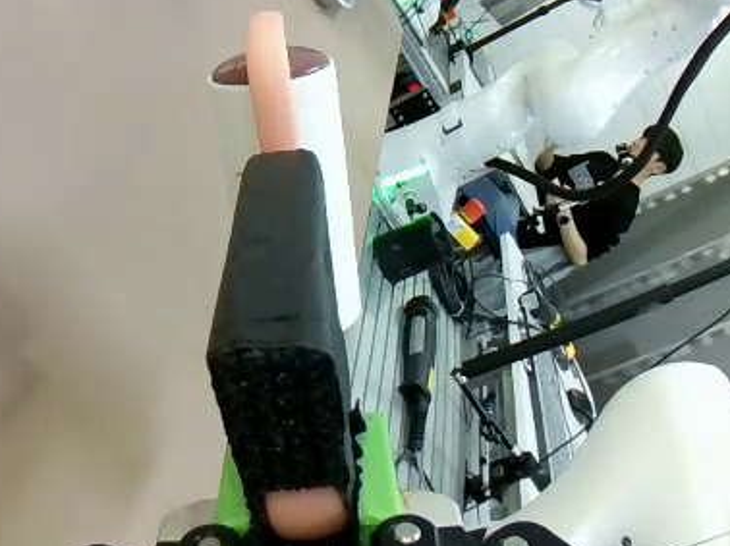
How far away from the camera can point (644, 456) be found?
423mm

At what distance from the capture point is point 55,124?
322 millimetres

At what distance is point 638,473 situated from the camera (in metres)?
0.420

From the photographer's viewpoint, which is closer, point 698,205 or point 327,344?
point 327,344

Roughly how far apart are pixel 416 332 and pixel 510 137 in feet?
1.193

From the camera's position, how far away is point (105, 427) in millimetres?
284

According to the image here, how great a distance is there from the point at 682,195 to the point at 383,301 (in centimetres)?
413.0

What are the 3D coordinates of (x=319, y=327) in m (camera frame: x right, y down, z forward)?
(-0.006, 0.008, 0.097)

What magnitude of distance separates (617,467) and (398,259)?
683 mm

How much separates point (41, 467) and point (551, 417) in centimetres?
116.0

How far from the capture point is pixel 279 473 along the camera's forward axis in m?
0.104

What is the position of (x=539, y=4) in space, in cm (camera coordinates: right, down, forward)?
(79.5, -118.8, 289.4)

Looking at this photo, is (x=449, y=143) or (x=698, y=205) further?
(x=698, y=205)

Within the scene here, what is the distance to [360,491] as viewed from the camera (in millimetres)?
119

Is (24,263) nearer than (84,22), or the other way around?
(24,263)

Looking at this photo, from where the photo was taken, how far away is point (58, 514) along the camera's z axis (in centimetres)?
24.3

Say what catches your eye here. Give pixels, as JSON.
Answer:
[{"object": "lint roller", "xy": [315, 151]}]

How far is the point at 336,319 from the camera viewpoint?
104mm
